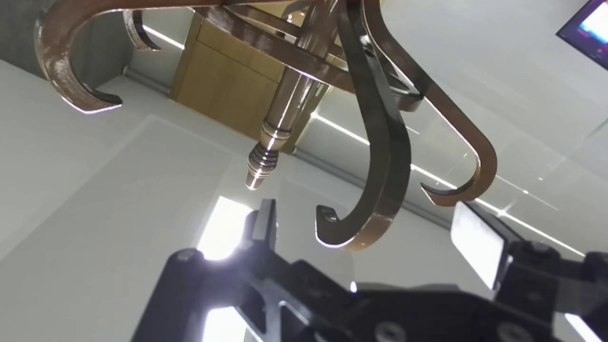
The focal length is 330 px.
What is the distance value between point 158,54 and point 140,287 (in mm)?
2067

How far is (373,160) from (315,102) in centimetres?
238.4

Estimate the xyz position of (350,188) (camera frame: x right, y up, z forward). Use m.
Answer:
(0.446, -0.159, 2.828)

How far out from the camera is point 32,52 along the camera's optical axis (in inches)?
76.76

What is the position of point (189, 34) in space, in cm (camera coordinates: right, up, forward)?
(-77.1, 95.7, 228.3)

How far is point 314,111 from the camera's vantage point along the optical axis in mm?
2614

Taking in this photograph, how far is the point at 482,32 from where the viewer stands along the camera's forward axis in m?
2.25

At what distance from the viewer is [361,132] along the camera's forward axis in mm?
2699

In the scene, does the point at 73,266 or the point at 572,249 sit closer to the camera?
the point at 73,266

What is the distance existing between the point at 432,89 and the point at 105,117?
214.2cm

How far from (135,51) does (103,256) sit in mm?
2050

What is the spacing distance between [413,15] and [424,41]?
19.6 centimetres

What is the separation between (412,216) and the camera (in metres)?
2.98

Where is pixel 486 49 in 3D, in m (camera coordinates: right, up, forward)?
(1.324, 0.857, 2.302)

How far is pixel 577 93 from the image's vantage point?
2.42m

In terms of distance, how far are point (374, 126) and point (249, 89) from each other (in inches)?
93.26

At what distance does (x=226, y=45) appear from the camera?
2307mm

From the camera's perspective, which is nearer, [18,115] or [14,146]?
[14,146]

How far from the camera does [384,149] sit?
0.647ft

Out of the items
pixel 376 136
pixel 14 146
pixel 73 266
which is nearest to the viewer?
pixel 376 136

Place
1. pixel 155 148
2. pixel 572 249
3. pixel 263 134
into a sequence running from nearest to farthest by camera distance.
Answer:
pixel 263 134, pixel 155 148, pixel 572 249

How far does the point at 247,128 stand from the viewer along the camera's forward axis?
2.64 m

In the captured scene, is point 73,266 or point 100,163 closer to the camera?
point 73,266
